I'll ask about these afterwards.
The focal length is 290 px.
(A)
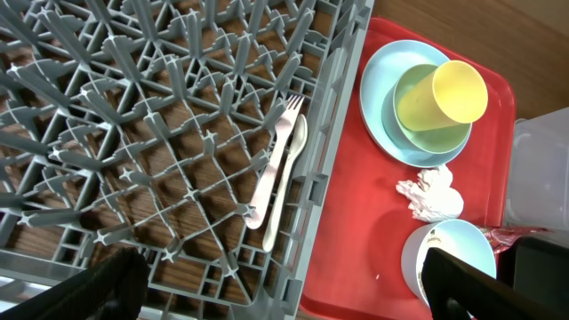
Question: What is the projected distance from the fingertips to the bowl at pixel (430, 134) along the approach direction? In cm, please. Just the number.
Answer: 29.4

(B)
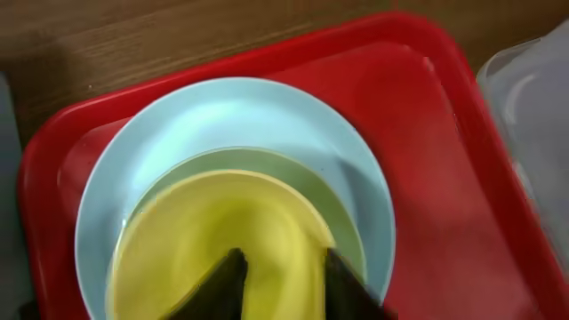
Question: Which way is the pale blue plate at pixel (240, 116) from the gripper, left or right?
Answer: left

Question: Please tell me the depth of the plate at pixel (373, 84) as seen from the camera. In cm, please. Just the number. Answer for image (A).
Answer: 39.5

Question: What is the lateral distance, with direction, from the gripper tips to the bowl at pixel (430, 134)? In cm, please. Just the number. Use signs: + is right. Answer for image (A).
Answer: 19.7

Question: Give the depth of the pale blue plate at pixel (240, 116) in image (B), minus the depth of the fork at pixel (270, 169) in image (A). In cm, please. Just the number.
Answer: -13.4

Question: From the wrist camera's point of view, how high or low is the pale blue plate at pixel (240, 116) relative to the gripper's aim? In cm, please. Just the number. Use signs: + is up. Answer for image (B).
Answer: 1.7

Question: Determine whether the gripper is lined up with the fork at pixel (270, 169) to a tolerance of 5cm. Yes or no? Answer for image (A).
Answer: No

